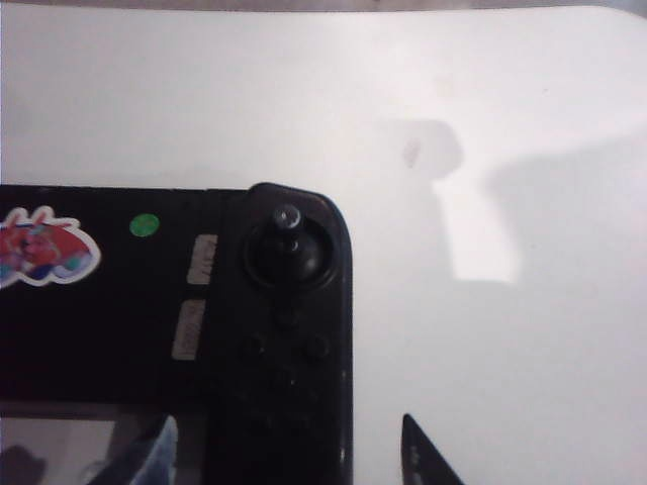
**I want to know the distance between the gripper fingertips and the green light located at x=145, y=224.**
around 99 mm

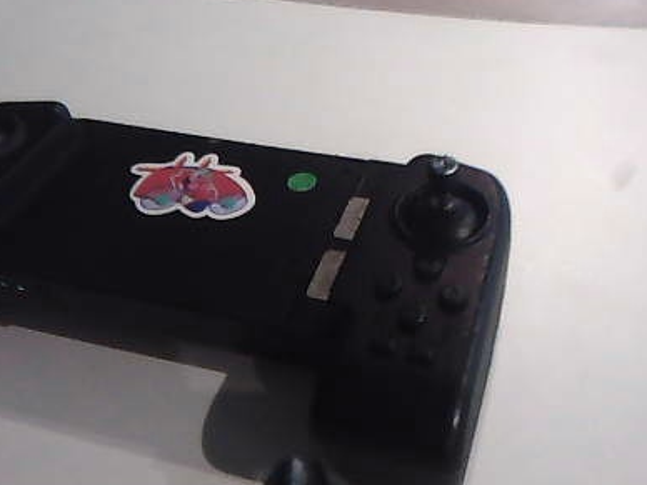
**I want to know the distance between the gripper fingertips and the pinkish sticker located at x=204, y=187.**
around 178 mm

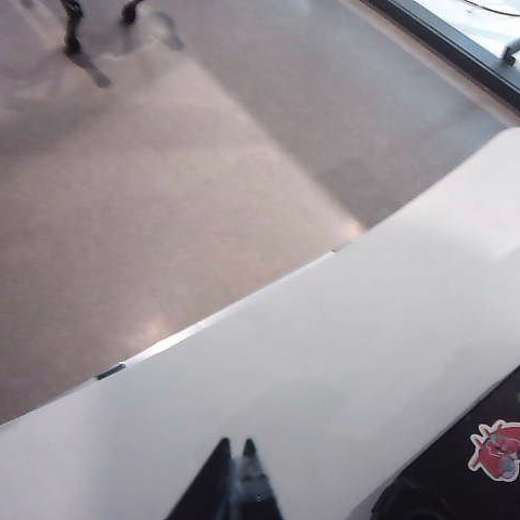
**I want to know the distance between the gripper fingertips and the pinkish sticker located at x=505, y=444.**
around 272 mm

